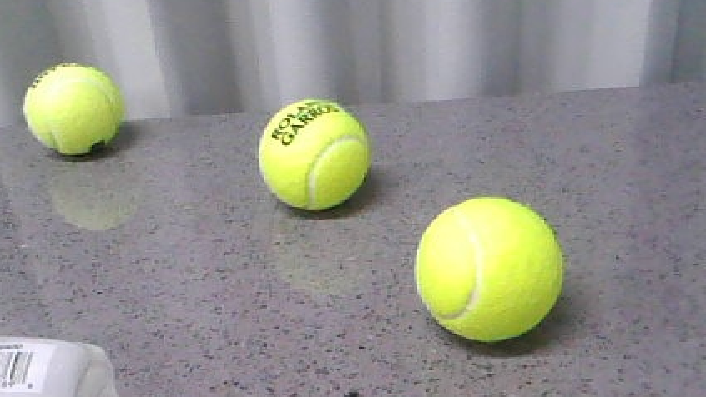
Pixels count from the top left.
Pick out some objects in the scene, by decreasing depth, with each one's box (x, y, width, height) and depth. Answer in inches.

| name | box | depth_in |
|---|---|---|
| yellow tennis ball | [23, 63, 101, 92] | 22.9 |
| yellow tennis ball | [259, 98, 112, 112] | 18.8 |
| yellow tennis ball | [416, 197, 146, 145] | 13.9 |

